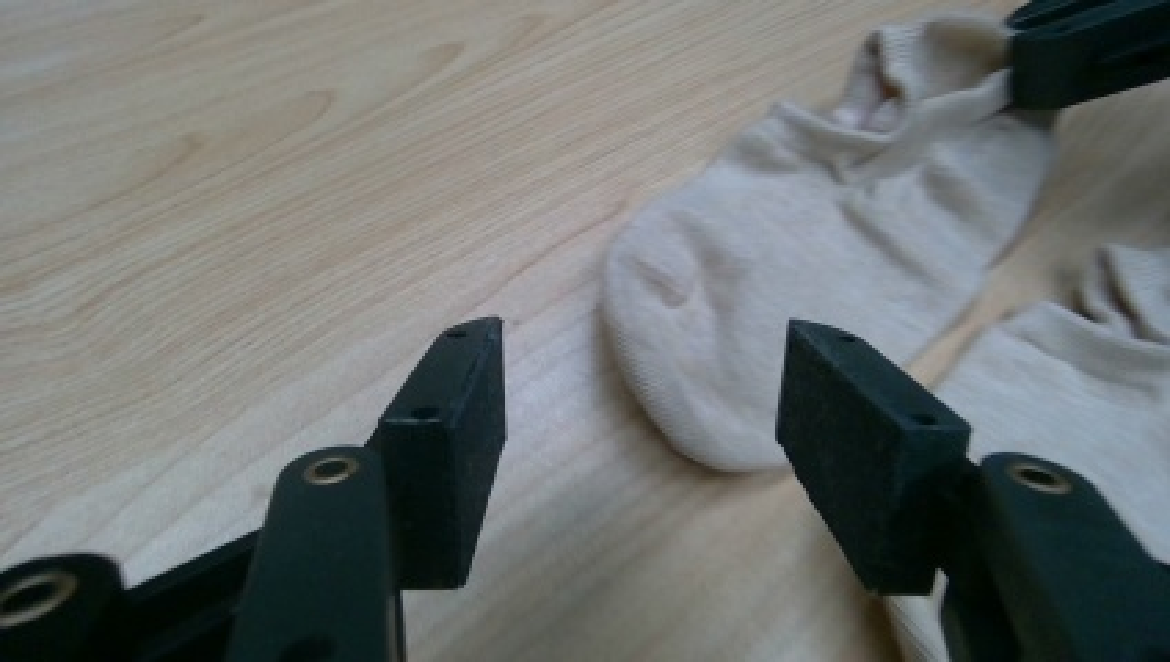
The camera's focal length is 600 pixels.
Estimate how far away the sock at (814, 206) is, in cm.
18.5
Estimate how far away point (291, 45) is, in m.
0.210
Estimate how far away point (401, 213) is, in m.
0.173
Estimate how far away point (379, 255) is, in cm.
16.5
